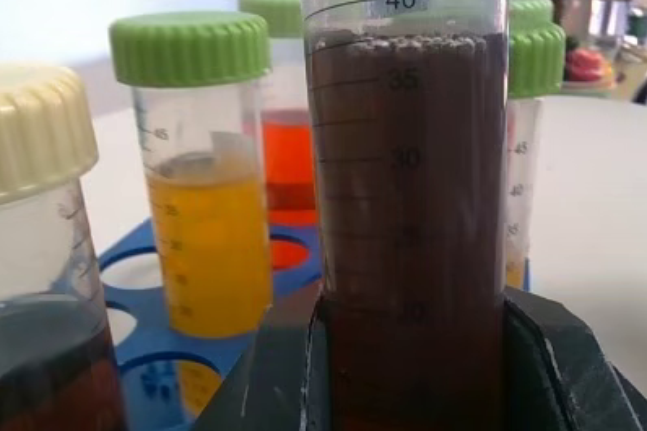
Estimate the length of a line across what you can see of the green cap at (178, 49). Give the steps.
Actual size ≈ 3.3 cm
Edge pixels: (111, 49), (269, 49)
Apparent size = 269 - 111 = 158 px
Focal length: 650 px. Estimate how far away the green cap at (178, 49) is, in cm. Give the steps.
Distance = focal length · actual size / apparent size = 650 · 3.3 / 158 = 13.6 cm
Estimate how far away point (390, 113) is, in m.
0.073
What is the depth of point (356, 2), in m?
0.073
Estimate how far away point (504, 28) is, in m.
0.076
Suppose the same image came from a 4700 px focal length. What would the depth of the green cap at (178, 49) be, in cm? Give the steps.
Distance = focal length · actual size / apparent size = 4700 · 3.3 / 158 = 98.2 cm
